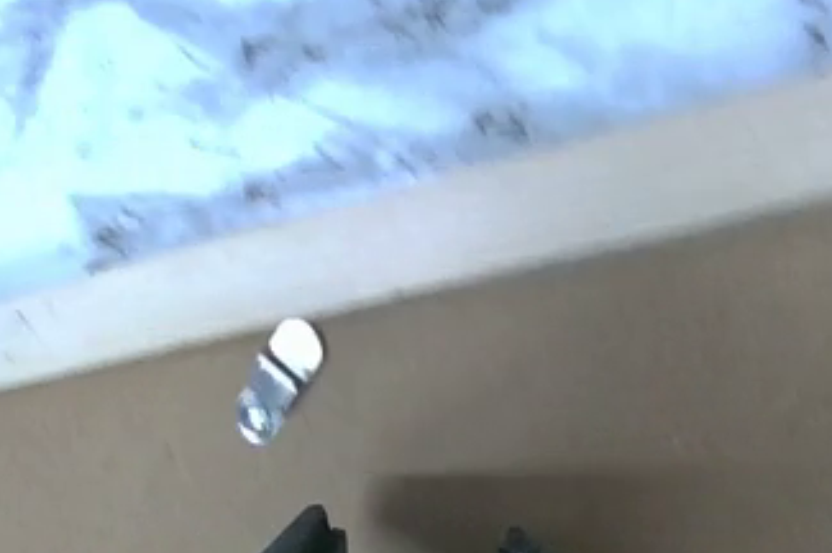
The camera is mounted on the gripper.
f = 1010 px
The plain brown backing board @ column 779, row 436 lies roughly 0.054 m from the fingertips.
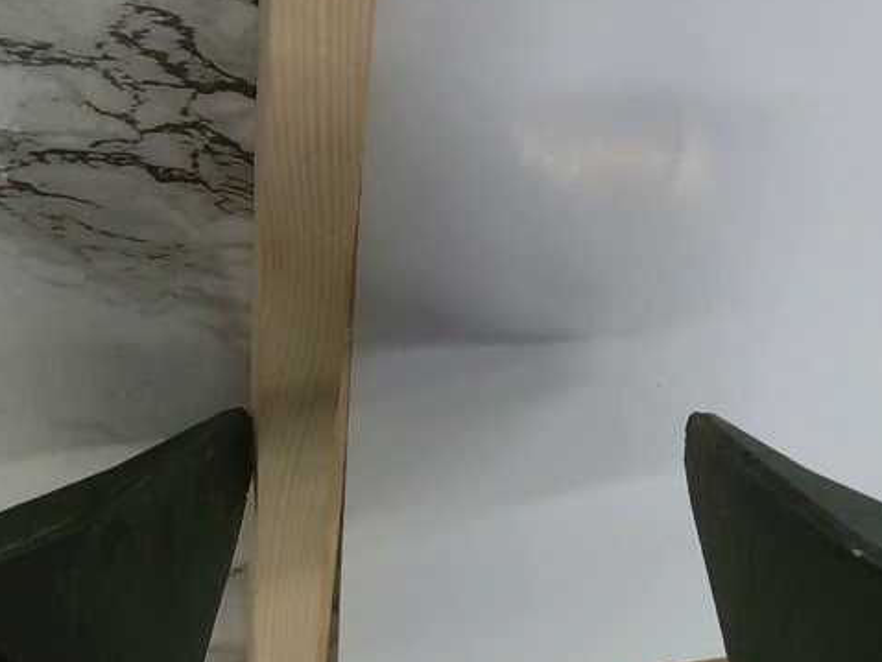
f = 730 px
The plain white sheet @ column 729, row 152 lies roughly 0.084 m from the fingertips.
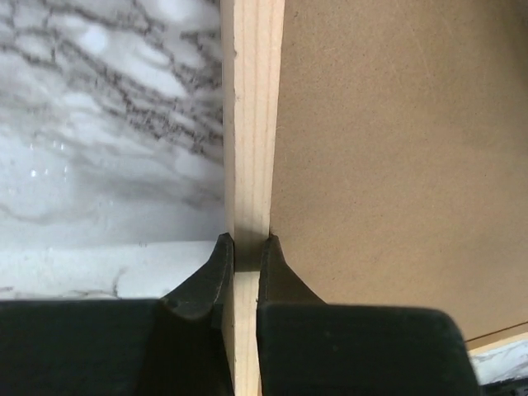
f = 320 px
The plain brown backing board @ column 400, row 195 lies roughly 0.078 m from the fingertips.
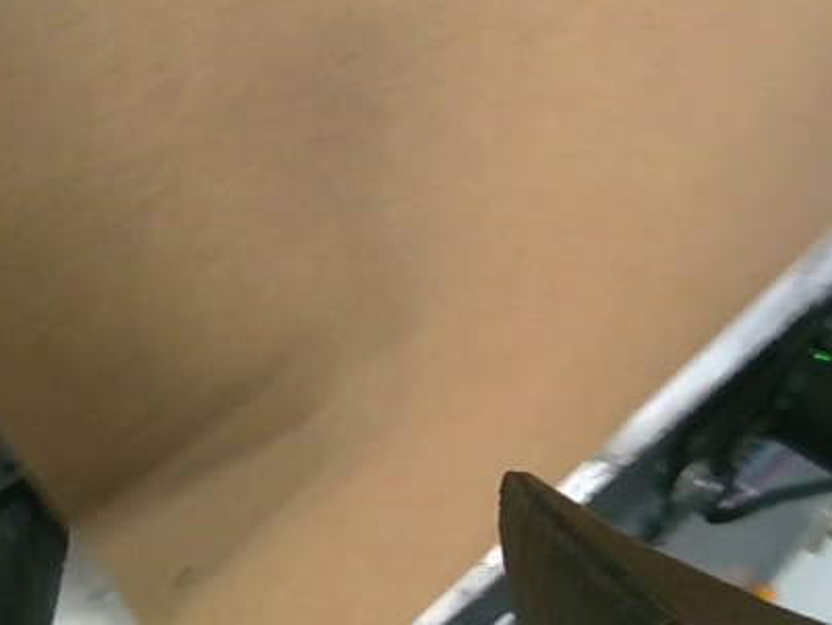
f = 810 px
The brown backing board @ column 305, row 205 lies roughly 0.051 m from the fingertips.
